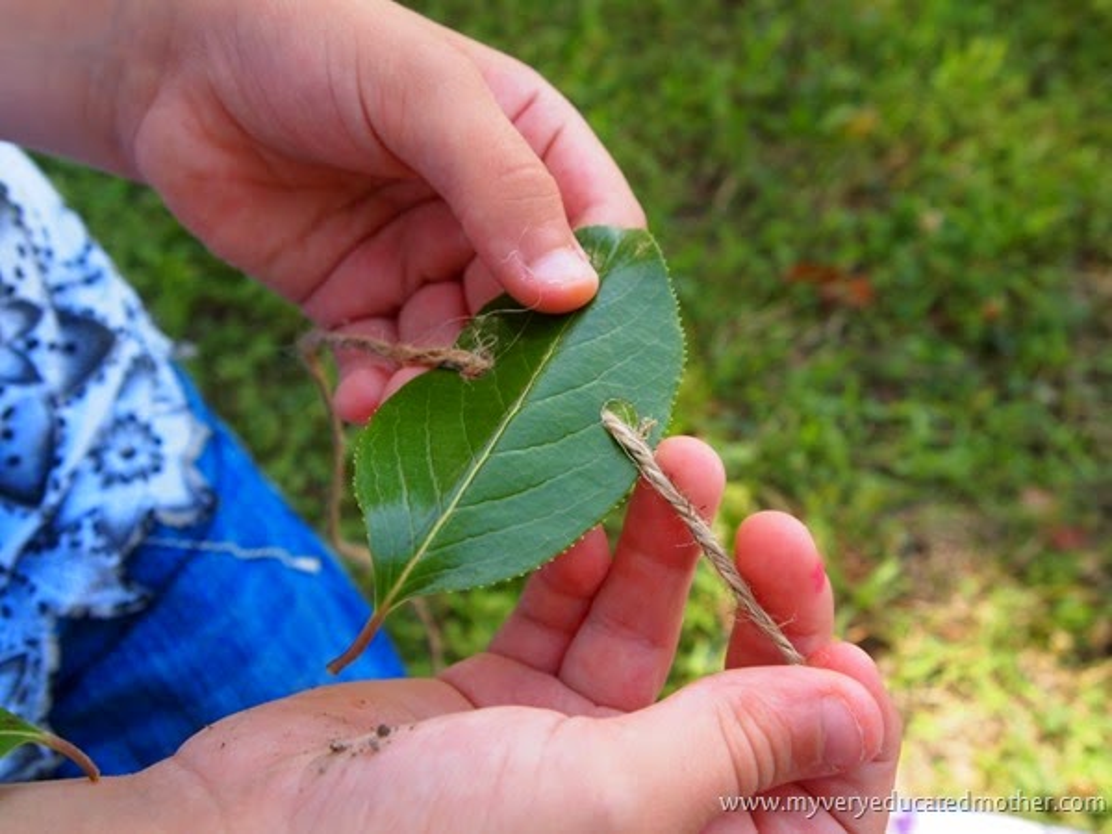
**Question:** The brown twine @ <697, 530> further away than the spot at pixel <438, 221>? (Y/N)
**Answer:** N

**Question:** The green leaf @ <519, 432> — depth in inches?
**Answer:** 10.8 in

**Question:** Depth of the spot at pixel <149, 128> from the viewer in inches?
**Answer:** 12.9 in

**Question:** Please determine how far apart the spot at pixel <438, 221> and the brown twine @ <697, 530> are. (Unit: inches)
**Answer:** 3.9 in

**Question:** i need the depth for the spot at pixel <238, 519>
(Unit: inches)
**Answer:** 13.9 in

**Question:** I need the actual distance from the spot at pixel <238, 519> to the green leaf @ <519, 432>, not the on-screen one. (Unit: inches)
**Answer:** 4.1 in

